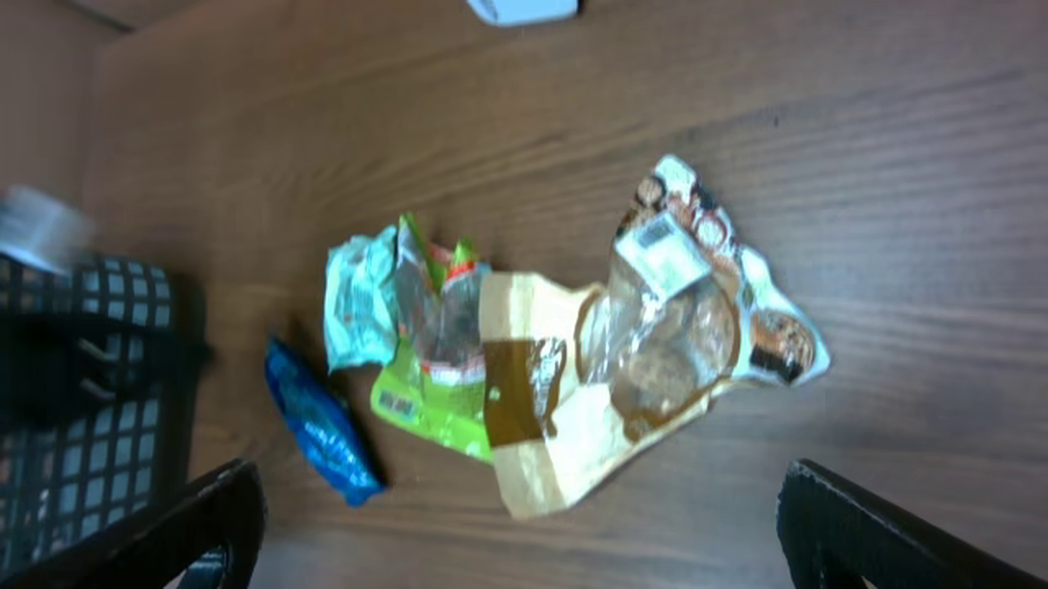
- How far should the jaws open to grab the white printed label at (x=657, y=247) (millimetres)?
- That'd be about 36 mm.
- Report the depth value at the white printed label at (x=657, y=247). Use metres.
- Its depth is about 0.318 m.
